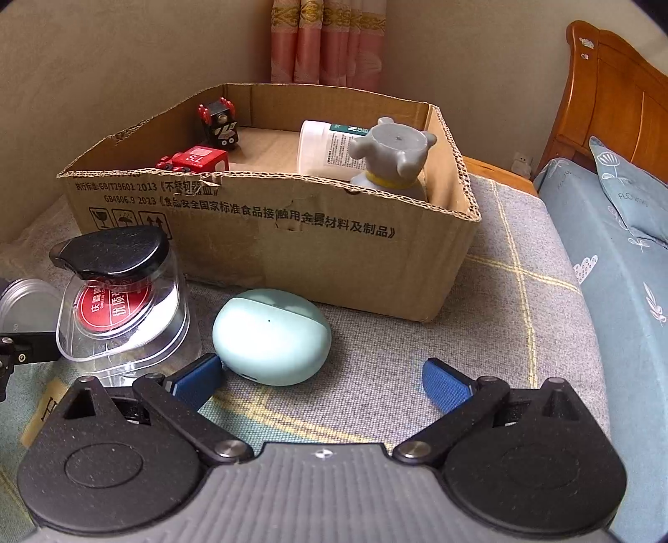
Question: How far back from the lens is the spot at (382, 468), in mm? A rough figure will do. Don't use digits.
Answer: fifty-one millimetres

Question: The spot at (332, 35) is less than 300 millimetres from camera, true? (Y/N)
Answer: N

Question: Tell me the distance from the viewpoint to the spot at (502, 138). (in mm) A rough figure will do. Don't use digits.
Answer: one thousand fifty-four millimetres

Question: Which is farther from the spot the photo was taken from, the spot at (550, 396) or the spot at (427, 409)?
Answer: the spot at (427, 409)

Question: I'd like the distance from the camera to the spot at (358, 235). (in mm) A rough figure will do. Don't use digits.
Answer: one hundred thirty-seven millimetres

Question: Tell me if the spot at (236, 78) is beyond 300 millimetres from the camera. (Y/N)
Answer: Y

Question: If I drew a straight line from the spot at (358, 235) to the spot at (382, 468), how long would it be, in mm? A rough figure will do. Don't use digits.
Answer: one hundred four millimetres

